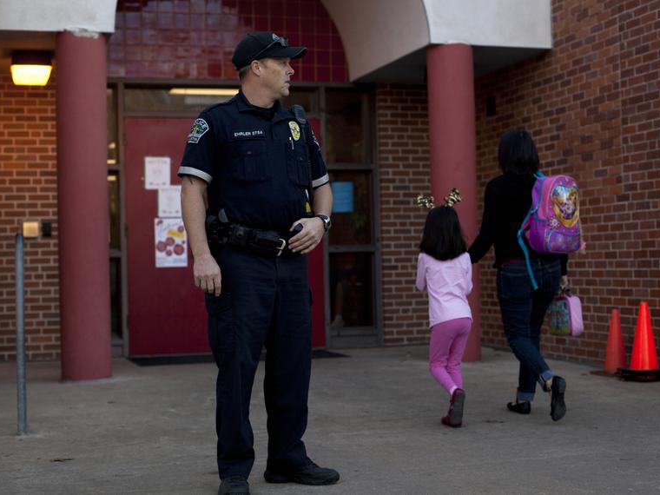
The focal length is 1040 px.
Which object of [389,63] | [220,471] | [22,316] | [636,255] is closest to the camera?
[220,471]

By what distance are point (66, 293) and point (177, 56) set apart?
11.0ft

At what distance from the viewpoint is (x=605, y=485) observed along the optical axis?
4.74 metres

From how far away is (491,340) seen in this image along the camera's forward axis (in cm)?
1142

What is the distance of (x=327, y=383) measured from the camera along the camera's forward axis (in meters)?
8.59

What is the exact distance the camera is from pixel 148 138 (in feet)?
35.9

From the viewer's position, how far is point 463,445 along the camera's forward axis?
5.79 metres

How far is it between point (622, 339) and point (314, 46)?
16.1 ft

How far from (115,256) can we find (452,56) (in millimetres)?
4045

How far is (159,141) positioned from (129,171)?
444mm

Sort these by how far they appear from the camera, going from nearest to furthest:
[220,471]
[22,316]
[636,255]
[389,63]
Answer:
[220,471] < [22,316] < [636,255] < [389,63]

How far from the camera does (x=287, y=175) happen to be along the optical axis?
478 cm

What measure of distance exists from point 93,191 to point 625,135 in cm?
460

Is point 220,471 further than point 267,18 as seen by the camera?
No

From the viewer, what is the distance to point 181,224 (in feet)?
36.5

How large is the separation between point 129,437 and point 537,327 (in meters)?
2.66

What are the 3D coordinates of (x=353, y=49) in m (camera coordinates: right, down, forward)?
(0.26, -2.17, 11.44)

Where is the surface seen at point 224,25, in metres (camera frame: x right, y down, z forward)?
(-1.15, -2.41, 11.36)

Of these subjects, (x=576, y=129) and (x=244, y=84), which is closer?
(x=244, y=84)

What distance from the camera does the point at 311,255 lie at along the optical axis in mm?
11509

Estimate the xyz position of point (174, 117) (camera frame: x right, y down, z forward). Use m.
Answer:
(-1.64, -1.37, 11.06)

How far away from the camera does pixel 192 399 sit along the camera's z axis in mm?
7863

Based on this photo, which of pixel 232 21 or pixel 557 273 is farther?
pixel 232 21
